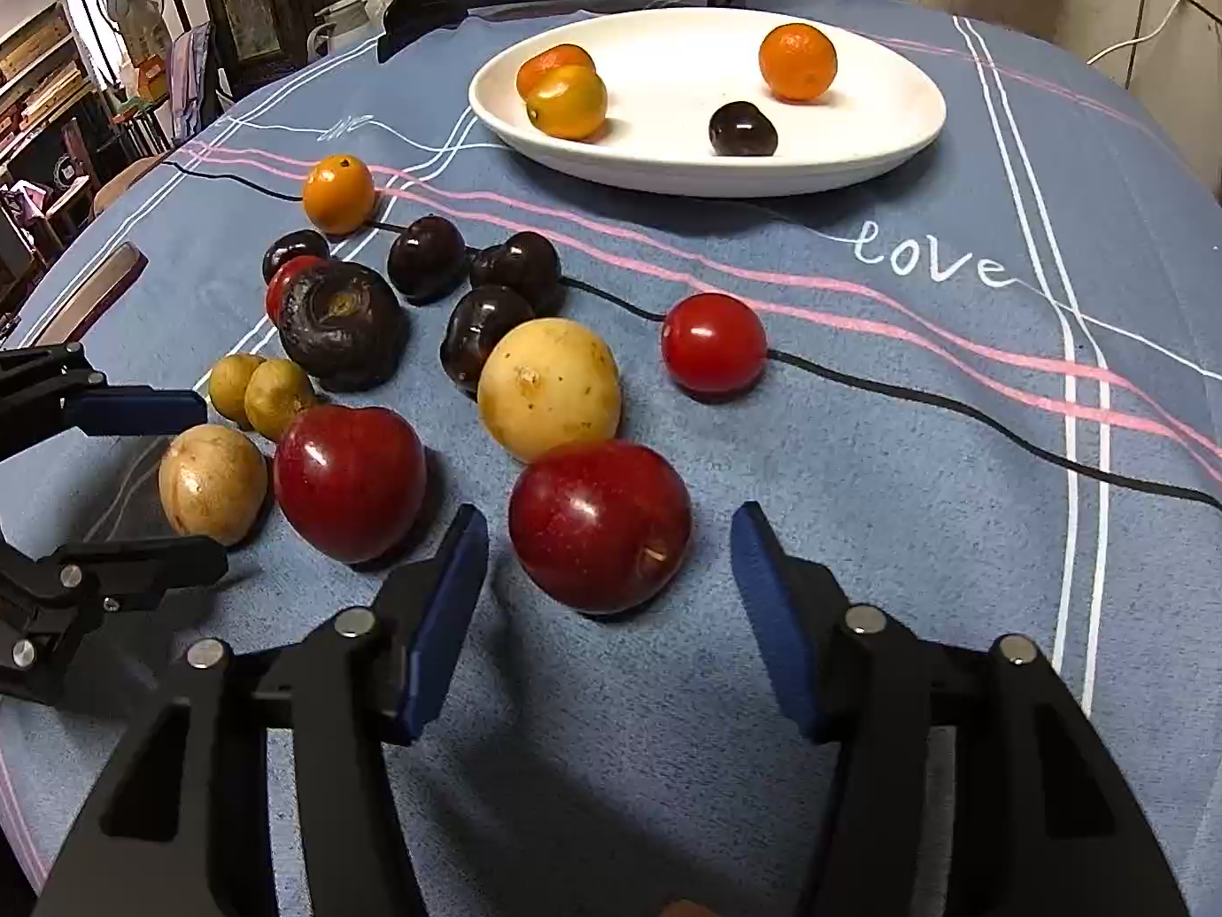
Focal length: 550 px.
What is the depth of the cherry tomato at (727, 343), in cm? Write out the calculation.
Physical span ≈ 2.9 cm
Edge pixels: (661, 343), (766, 343)
Span in pixels = 766 - 661 = 105 px
Depth = focal length · physical span / span in pixels = 550 · 2.9 / 105 = 15.2 cm
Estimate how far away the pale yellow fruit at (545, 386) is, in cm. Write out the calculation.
Physical span ≈ 3.5 cm
Edge pixels: (478, 406), (616, 366)
Span in pixels = √((616 - 478)² + (406 - 366)²) = 144 px
Depth = focal length · physical span / span in pixels = 550 · 3.5 / 144 = 13.4 cm
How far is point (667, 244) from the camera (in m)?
0.203
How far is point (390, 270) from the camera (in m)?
0.193
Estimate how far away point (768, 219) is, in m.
0.202
